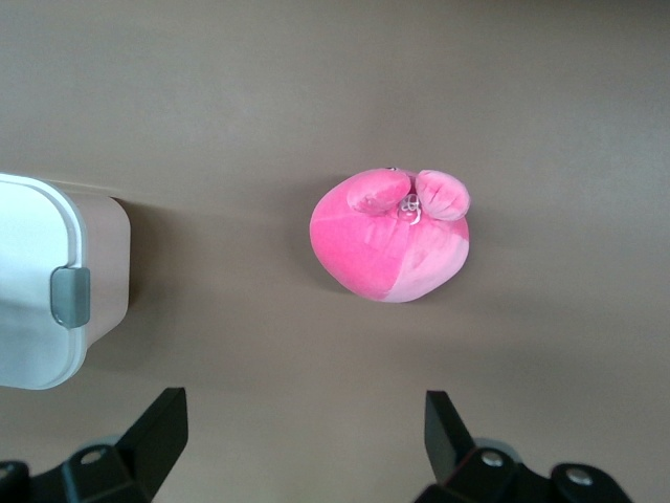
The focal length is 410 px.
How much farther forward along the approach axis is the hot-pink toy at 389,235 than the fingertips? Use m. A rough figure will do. Roughly 0.24 meters.
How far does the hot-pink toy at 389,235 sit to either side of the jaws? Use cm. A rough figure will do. 6 centimeters to the right.
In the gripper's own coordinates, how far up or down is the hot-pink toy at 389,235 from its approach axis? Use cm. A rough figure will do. 5 centimeters up.
